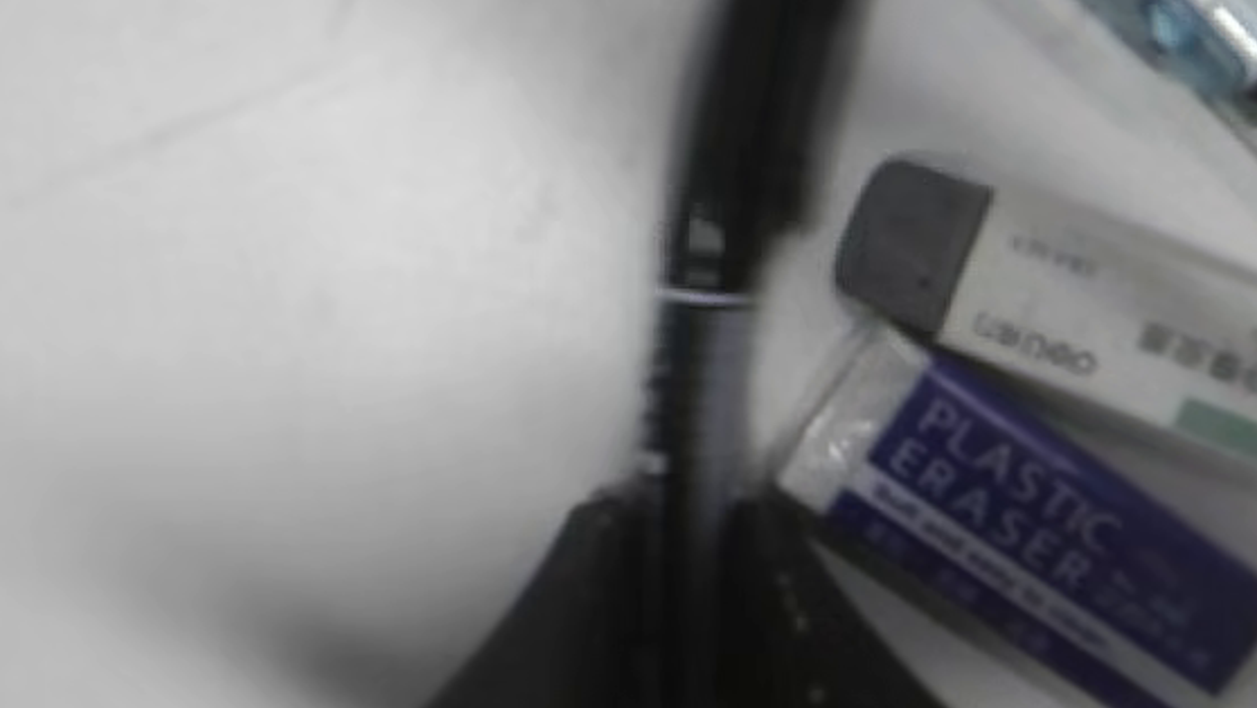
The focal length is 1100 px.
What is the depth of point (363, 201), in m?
0.114
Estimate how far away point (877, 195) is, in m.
0.110
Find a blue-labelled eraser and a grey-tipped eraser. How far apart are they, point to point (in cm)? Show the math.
Blue-labelled eraser: pixel (1037, 533), depth ≈ 10.4 cm
Grey-tipped eraser: pixel (1104, 319), depth ≈ 10.3 cm
Difference across the image ≈ 2.1 cm
Depth difference = 10.4 - 10.3 = 0.1 cm
Total distance = √(difference across the image² + depth difference²) = √(2.1² + 0.1²) = 2.1 cm
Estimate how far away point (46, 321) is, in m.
0.117
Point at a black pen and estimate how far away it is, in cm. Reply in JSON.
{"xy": [749, 127], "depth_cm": 10.9}
